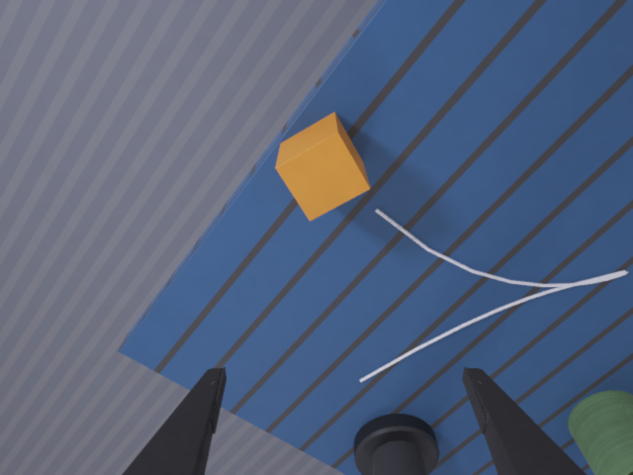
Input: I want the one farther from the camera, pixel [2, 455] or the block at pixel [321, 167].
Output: pixel [2, 455]
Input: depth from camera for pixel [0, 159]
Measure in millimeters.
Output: 1102 millimeters
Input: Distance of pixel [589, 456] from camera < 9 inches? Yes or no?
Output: no
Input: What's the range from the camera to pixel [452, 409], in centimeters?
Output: 52.6 centimeters
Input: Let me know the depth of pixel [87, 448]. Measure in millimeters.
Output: 1498 millimeters
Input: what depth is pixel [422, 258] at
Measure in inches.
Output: 17.6 inches
